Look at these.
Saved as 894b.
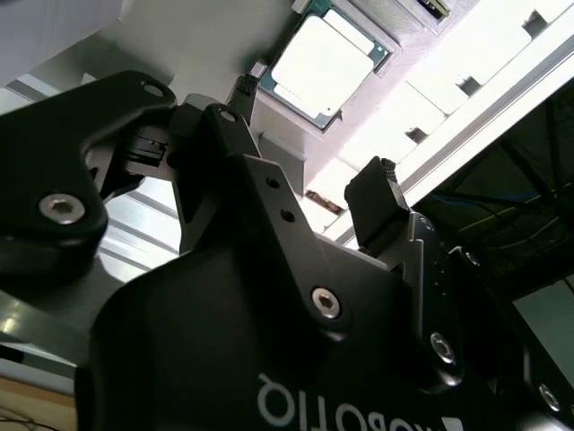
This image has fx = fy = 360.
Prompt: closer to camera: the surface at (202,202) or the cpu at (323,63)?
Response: The surface at (202,202) is nearer.

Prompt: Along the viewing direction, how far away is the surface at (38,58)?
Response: Its depth is about 12.2cm.

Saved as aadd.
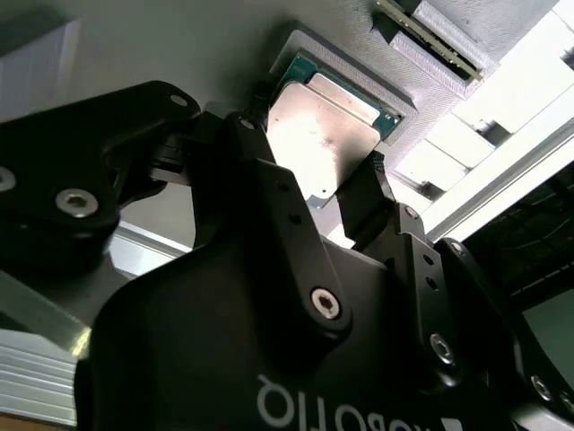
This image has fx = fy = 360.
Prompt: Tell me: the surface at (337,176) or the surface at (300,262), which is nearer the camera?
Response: Going with the surface at (300,262).

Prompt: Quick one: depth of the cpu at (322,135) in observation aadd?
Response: I'd say 14.8cm.

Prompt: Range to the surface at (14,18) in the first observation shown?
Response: It's 9.9cm away.

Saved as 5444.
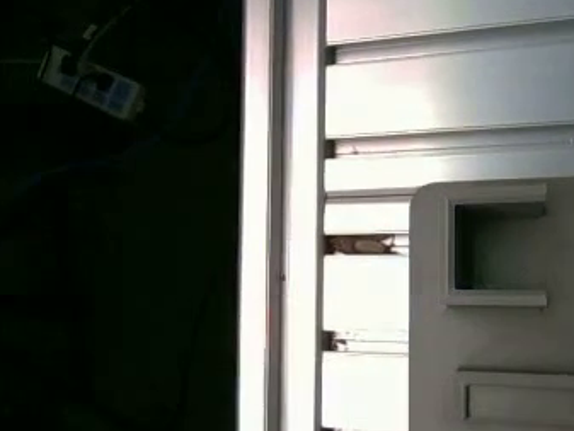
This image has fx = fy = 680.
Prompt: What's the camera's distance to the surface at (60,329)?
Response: Roughly 119.6cm.

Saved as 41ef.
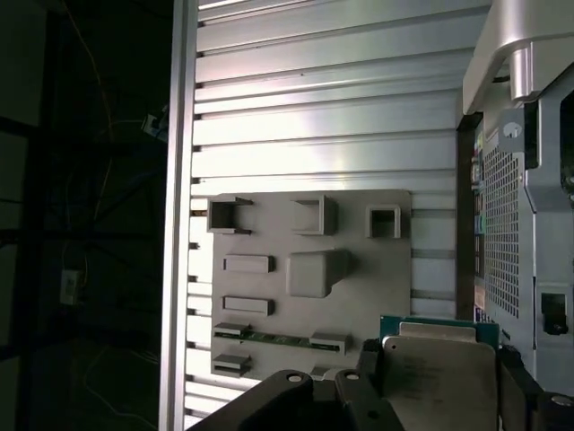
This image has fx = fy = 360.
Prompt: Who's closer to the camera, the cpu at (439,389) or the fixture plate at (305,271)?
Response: Going with the cpu.

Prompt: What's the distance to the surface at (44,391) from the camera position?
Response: 153.4cm or so.

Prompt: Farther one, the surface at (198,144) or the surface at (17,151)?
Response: The surface at (17,151), it's more distant.

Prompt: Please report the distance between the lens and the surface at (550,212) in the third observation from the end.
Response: It's roughly 122.6cm from the lens.

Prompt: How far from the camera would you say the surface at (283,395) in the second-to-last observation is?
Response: Somewhere near 26.8cm.

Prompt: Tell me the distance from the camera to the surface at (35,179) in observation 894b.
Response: 6.4cm, roughly.

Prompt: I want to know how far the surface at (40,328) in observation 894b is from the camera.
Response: Maybe 6.0cm.

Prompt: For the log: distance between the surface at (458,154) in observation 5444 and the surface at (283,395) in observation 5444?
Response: Close to 11.5cm.

